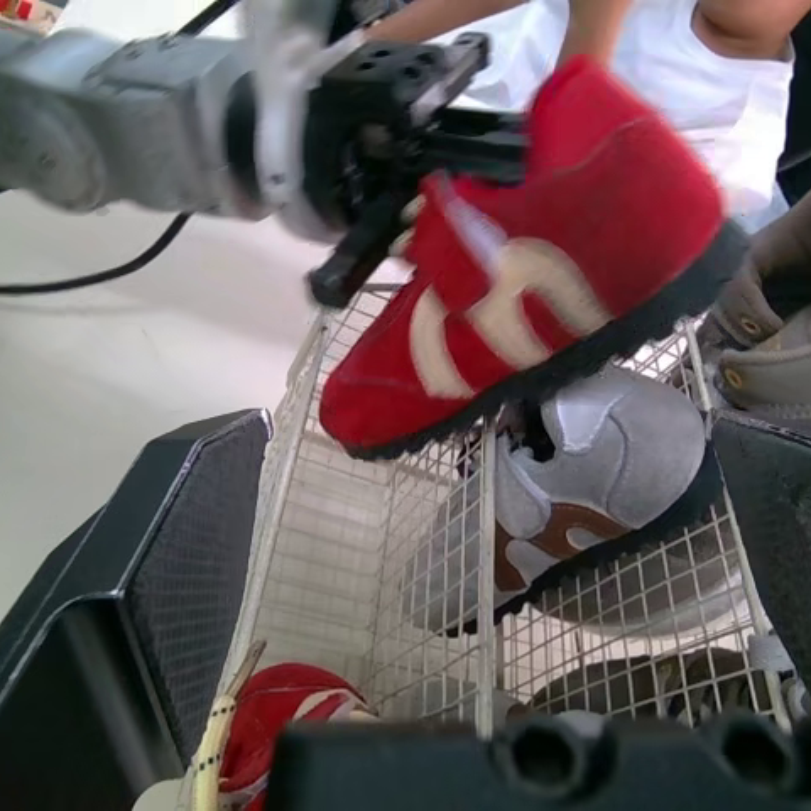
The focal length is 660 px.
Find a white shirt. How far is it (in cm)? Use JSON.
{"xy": [727, 105], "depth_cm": 87.0}
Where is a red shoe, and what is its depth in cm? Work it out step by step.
Location: (548, 277)
Endpoints: (422, 187), (579, 376)
Apparent size = sqrt((579 - 422)**2 + (376 - 187)**2) = 246 px
Actual size ~ 6.5 cm
Depth = focal length * actual size / apparent size = 660 * 6.5 / 246 = 17.4 cm
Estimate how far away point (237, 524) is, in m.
0.088
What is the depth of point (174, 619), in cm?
6.7
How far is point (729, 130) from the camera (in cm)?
86.3
